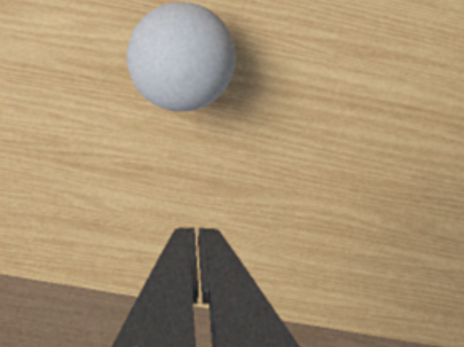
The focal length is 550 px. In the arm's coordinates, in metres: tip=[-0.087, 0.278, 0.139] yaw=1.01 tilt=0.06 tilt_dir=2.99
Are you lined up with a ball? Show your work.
Ball: pixel (180, 57)
Going straight down, the gripper lands at: (189, 61)
Error right in the picture: about -0.005 m
Error up in the picture: about 0.002 m
Picture right, in the arm's axes = (cos(yaw), sin(yaw)) = (cos(1.01), sin(1.01)) = (0.532, 0.847)
Picture up, in the arm's axes = (-sin(yaw), cos(yaw)) = (-0.847, 0.532)
Move = error right * picture right + error up * picture up = -0.005 * (0.532, 0.847) + 0.002 * (-0.847, 0.532) = (-0.004, -0.003) m
New position = tip + move = (-0.087, 0.278) + (-0.004, -0.003) = (-0.091, 0.275) m
Length of the move = sqrt((-0.004)^2 + (-0.003)^2) = 0.005 m
Lined up (within 0.02 m)? 0.005 < 0.02, so yes
